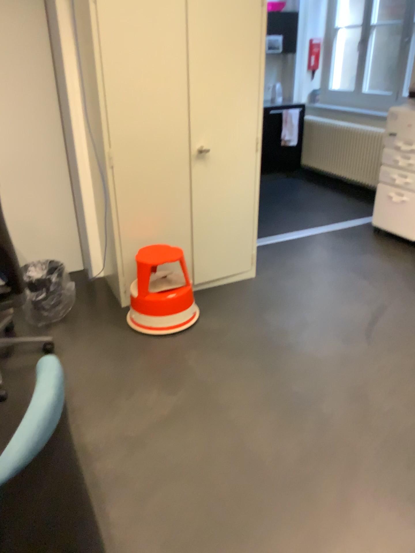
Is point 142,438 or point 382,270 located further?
point 382,270

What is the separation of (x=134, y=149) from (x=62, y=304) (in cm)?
104

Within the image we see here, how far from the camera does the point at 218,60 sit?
8.41 ft

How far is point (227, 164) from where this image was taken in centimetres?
286

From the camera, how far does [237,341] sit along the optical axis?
2566 mm

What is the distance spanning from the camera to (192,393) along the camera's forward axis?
2.18m

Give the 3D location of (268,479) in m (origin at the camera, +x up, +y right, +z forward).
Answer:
(-0.79, 0.23, 1.72)

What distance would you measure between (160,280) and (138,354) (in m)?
0.46

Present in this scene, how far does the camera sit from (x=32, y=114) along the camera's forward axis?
9.53 feet

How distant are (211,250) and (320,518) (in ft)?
5.99

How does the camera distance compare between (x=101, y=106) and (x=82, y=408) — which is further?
(x=101, y=106)

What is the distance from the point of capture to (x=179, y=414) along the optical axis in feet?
6.70

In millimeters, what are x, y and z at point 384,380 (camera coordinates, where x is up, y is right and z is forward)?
(-537, 871, 2217)

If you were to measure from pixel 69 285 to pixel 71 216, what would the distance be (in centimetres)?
53

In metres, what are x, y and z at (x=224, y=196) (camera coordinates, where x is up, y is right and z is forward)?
(0.48, 0.12, 2.95)

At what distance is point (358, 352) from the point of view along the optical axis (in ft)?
8.04

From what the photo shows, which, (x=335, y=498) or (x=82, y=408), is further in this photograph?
(x=82, y=408)

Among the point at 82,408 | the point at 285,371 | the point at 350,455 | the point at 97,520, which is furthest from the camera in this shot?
the point at 285,371

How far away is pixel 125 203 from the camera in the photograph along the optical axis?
2.69m

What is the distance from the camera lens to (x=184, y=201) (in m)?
2.85

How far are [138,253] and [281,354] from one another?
3.21 ft

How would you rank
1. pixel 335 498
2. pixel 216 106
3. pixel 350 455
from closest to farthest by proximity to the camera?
1. pixel 335 498
2. pixel 350 455
3. pixel 216 106

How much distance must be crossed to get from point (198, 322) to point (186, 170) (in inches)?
36.4
